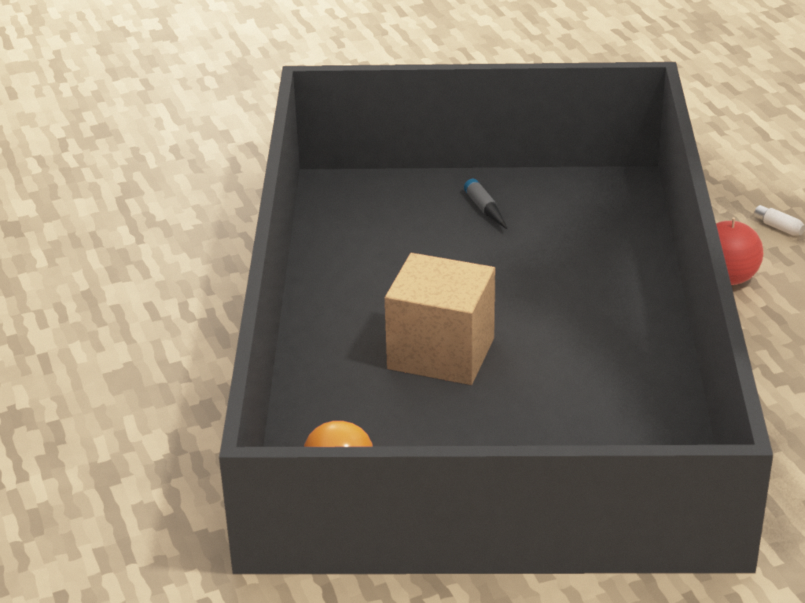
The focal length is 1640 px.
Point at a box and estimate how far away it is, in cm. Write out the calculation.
Pixel: (440, 318)
Opposite edges: (429, 376), (449, 259)
Size in pixels = √((449 - 429)² + (376 - 259)²) = 119 px
Physical size ≈ 10.5 cm
Depth = focal length · physical size / size in pixels = 1640 · 10.5 / 119 = 144.7 cm
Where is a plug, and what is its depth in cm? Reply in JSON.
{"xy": [780, 221], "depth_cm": 161.5}
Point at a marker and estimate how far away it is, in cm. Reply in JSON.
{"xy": [483, 201], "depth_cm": 164.6}
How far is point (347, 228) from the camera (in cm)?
164.0
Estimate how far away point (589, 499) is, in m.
1.207
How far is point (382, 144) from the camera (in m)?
1.713
